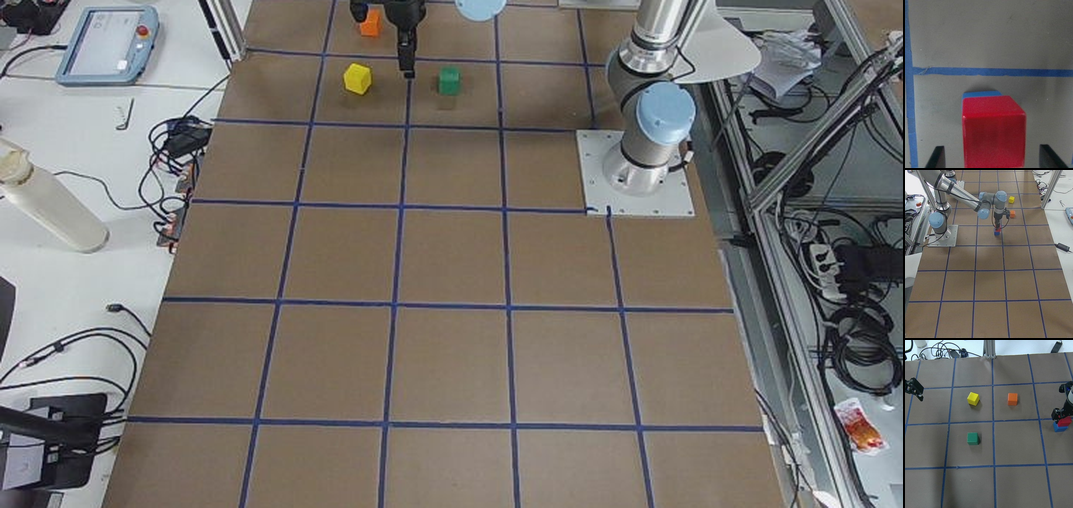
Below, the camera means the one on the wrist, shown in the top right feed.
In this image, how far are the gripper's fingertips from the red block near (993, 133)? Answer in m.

Around 0.033 metres

